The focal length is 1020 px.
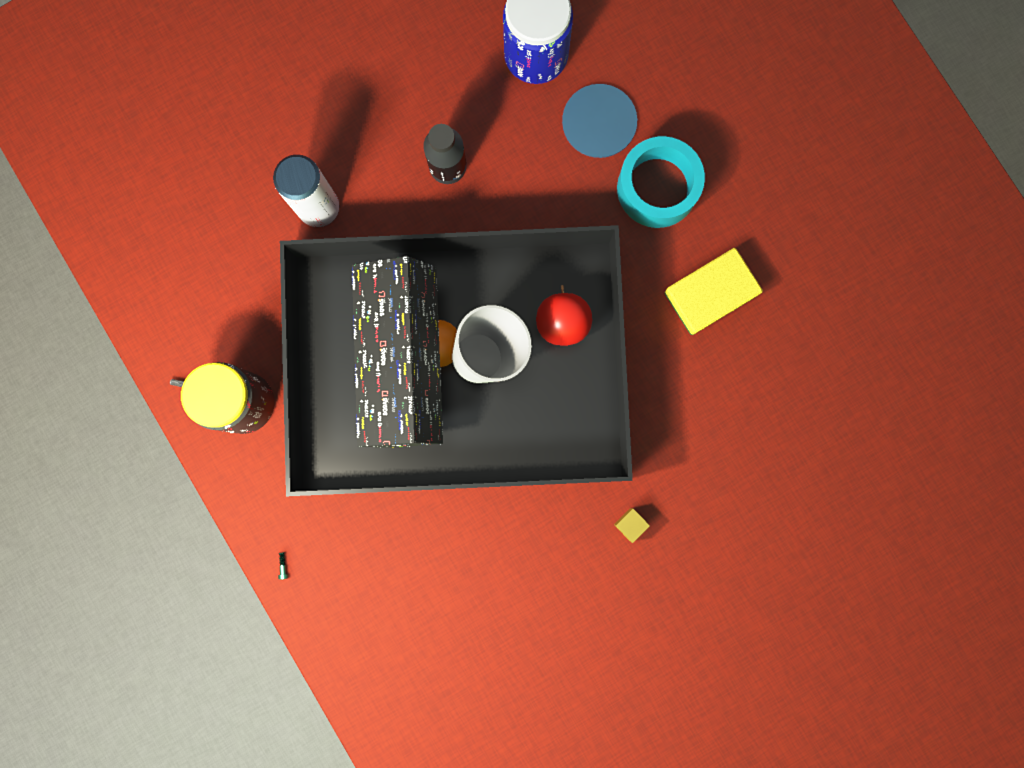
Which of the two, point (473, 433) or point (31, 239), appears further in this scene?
point (31, 239)

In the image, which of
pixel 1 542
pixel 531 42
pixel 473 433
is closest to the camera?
pixel 531 42

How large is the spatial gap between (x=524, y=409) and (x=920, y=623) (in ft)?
1.785

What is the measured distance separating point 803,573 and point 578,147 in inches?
23.42

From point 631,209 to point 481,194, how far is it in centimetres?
18.9

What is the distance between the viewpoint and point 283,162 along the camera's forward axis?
114.9 cm

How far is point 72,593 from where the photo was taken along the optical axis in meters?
2.090

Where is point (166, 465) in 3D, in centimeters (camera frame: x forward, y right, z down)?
(211.2, -71.6, 16.9)

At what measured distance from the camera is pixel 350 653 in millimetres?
1232

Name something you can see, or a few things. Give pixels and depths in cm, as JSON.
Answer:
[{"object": "cup", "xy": [491, 345], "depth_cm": 122.1}]

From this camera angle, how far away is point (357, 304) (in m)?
1.161

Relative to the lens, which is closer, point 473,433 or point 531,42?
point 531,42

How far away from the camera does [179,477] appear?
2.110 m

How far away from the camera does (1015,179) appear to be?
215.6 cm

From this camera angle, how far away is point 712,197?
128.0 centimetres

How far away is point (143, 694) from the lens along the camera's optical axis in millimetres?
2071

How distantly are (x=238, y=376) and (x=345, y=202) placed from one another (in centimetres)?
28.3

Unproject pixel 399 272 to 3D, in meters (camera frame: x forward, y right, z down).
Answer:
(1.142, -0.126, -0.125)
